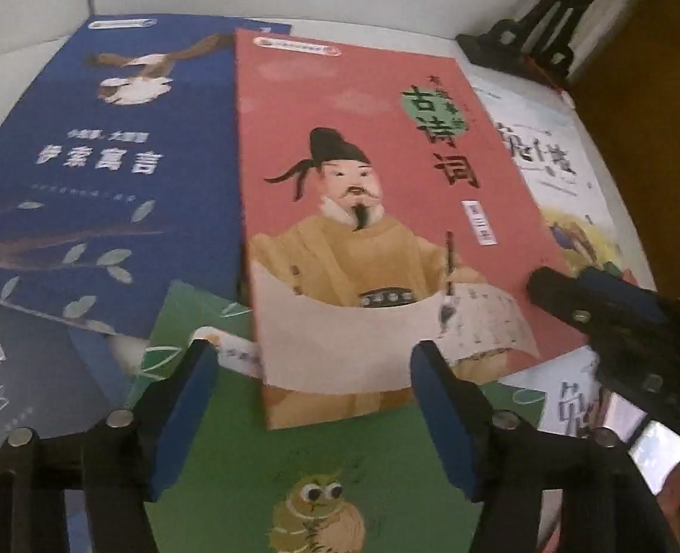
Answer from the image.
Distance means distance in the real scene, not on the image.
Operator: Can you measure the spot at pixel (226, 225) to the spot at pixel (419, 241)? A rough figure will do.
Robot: 8 cm
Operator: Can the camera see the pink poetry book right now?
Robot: Yes
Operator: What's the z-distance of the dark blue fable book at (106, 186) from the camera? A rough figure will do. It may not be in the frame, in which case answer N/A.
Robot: 13 cm
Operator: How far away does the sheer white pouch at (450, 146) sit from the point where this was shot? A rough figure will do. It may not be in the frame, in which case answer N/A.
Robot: N/A
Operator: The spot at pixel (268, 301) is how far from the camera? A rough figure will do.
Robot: 13 cm
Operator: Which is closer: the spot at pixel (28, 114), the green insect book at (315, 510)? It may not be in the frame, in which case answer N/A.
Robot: The green insect book at (315, 510)
